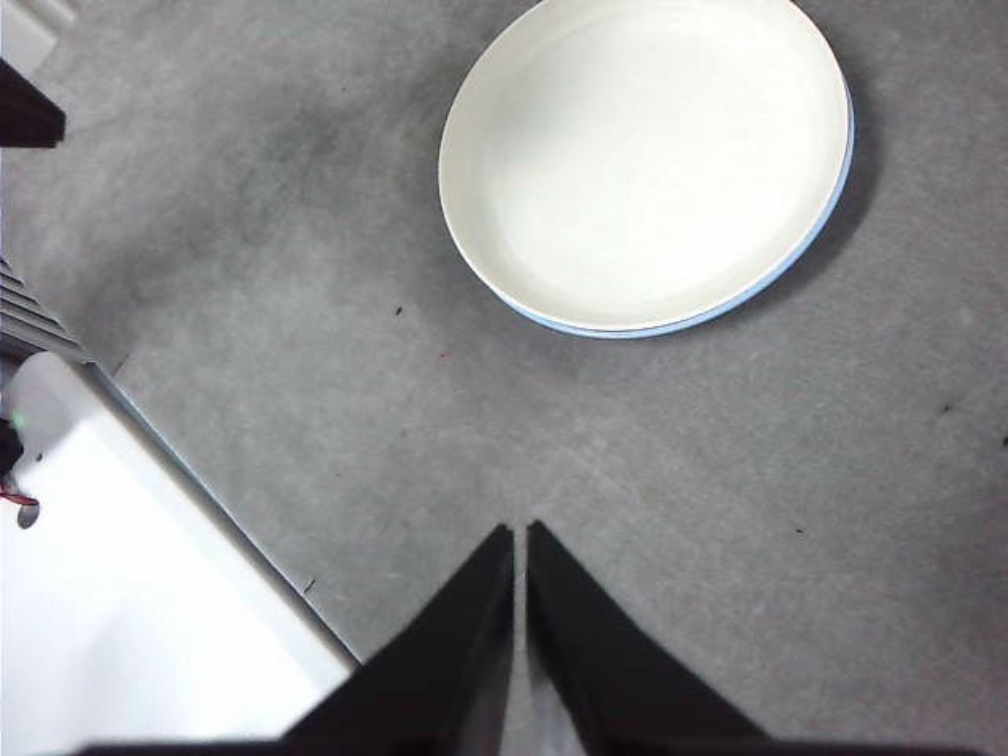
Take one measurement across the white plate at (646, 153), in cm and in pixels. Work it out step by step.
Actual span: about 20.4 cm
Edge pixels: (440, 168), (848, 168)
Span in pixels = 848 - 440 = 408 px
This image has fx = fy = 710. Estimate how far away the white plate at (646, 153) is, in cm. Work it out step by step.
Distance = focal length * actual span / span in pixels = 710 * 20.4 / 408 = 35.5 cm
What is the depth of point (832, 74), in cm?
32.9
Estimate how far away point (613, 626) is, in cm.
8.6
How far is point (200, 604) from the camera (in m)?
0.40
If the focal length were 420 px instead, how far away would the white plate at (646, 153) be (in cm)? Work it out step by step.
Distance = focal length * actual span / span in pixels = 420 * 20.4 / 408 = 21.0 cm
